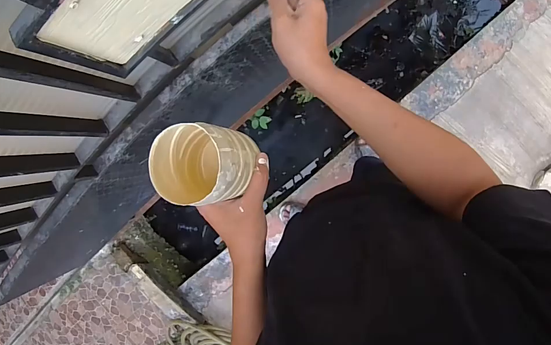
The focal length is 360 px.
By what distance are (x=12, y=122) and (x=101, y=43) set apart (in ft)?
0.62

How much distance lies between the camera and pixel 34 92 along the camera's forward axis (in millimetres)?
447

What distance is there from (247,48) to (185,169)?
1.451 ft

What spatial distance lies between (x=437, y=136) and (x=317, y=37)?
0.600 ft

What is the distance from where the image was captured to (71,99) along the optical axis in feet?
1.77

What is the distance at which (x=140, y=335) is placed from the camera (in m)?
1.65

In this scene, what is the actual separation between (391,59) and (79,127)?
4.955ft

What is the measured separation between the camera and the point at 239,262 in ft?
1.43

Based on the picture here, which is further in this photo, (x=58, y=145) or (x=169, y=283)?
(x=169, y=283)

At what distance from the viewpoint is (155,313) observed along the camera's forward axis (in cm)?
158.1

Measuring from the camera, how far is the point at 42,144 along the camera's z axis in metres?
0.56

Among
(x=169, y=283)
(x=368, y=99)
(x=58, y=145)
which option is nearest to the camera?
(x=368, y=99)

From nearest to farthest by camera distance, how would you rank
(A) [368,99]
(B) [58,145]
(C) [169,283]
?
(A) [368,99], (B) [58,145], (C) [169,283]

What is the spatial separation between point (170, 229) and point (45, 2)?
1700 millimetres

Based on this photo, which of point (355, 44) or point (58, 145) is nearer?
point (58, 145)

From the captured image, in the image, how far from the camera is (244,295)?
0.44 m

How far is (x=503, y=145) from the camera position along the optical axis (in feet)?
4.27

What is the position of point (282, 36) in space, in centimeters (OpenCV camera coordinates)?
(0.8, -15.8, 39.6)

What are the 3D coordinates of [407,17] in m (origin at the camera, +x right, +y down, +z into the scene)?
(0.667, -0.786, 1.597)

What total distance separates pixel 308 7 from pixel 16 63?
36.6 cm

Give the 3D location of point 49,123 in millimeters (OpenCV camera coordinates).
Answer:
(-370, -77, 493)

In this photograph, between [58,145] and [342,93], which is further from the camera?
[58,145]

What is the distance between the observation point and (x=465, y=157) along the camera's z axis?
1.195 feet
